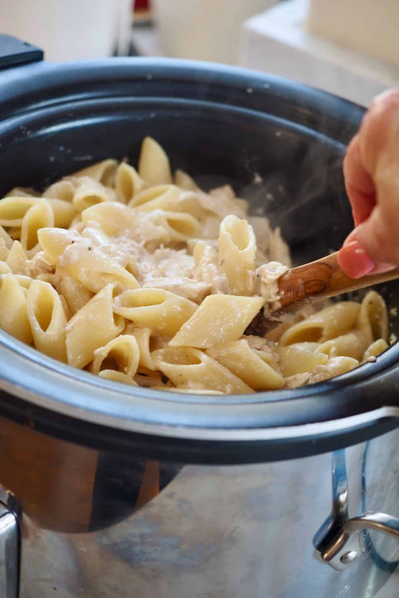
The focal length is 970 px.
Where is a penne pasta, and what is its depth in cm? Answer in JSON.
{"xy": [197, 370], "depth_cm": 43.9}
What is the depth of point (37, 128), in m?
0.539
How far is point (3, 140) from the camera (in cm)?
52.1
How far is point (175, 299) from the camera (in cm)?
46.8
